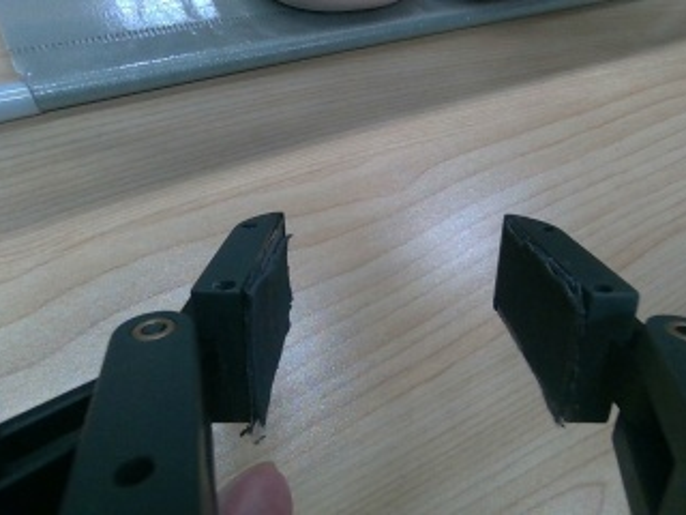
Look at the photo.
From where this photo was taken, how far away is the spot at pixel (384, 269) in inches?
6.5
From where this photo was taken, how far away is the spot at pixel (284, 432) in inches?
5.3
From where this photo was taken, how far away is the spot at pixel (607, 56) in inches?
10.2
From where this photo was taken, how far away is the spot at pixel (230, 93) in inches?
7.4
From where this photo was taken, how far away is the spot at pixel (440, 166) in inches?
7.6
